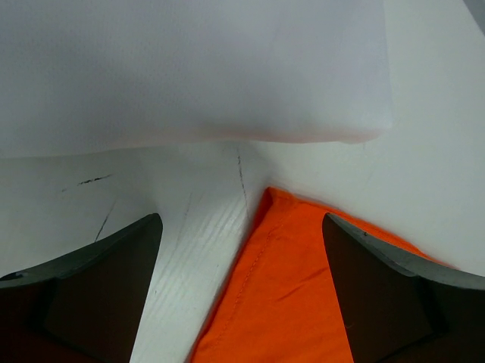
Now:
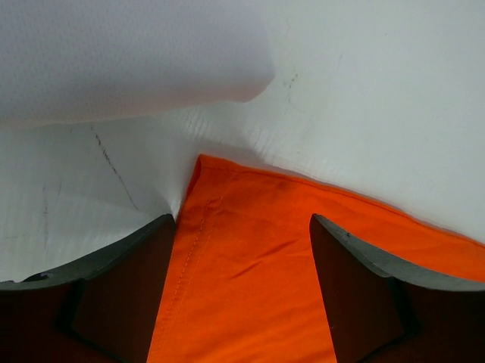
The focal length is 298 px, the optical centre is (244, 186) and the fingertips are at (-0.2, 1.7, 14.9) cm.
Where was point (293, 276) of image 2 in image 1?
[327, 300]
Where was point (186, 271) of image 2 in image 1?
[243, 291]
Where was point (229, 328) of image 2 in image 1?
[269, 351]
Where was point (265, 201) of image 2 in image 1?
[313, 229]
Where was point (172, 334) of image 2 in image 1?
[222, 355]
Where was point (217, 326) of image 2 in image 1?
[260, 348]
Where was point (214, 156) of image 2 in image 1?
[279, 189]
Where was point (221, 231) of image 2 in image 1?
[276, 255]
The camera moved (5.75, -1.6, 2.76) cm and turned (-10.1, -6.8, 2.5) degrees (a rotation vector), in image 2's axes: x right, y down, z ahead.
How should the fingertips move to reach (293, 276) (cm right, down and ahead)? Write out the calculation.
Match in image 1: (327, 300)
Lens distortion: small
Without the rotation = (327, 300) rotated by (10.1, 6.8, -2.5) degrees = (365, 242)
Shift in x = 365 - 293 = 72 px
Pixels from centre = 365 - 244 = 121 px
Depth = (focal length * move right - pixels from centre * move ahead) / shift = (298 * 5.75 - 121 * 2.76) / 72 = (1713.5 - 333.96) / 72 = 1379.54 / 72 = 19.2 cm
Right of the camera = (x - centre x) * depth / focal length = (293 - 244) * 19.2 / 298 = 3.2 cm
Down from the camera = (y - centre y) * depth / focal length = (276 - 186) * 19.2 / 298 = 5.8 cm
Offset = (right, down, depth) - fingertips = (3.2, 5.8, 19.2) - (-0.2, 1.7, 14.9) = (3.4, 4.1, 4.3) cm
Between the fingers? no
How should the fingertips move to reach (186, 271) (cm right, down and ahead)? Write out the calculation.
Match in image 1: (243, 291)
Lens distortion: small
Without the rotation = (243, 291) rotated by (10.1, 6.8, -2.5) degrees = (281, 235)
Shift in x = 281 - 186 = 95 px
Pixels from centre = 281 - 244 = 37 px
Depth = (focal length * move right - pixels from centre * move ahead) / shift = (298 * 5.75 - 37 * 2.76) / 95 = (1713.5 - 102.12) / 95 = 1611.38 / 95 = 17.0 cm
Right of the camera = (x - centre x) * depth / focal length = (186 - 244) * 17.0 / 298 = -3.3 cm
Down from the camera = (y - centre y) * depth / focal length = (271 - 186) * 17.0 / 298 = 4.8 cm
Offset = (right, down, depth) - fingertips = (-3.3, 4.8, 17.0) - (-0.2, 1.7, 14.9) = (-3.1, 3.1, 2.1) cm
Between the fingers? no
